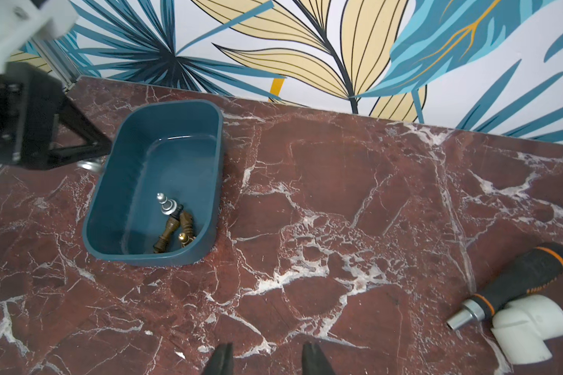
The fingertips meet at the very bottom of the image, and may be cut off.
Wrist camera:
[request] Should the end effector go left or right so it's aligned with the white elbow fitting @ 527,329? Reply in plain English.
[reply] Compared with the jaws, the white elbow fitting @ 527,329 is off to the right.
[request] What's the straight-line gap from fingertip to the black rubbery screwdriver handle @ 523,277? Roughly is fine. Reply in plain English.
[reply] The black rubbery screwdriver handle @ 523,277 lies roughly 33 cm from the fingertips.
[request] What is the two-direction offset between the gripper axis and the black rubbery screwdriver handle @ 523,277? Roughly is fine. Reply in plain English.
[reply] To line the gripper up with the black rubbery screwdriver handle @ 523,277 in its own frame, it should move 28 cm right and 10 cm down.
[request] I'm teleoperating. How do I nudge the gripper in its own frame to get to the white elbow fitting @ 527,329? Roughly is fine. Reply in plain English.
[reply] The fingertips will meet the white elbow fitting @ 527,329 after a gripper-frame move of 25 cm right, 12 cm down and 11 cm forward.
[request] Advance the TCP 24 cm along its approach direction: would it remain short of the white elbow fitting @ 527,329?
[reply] no
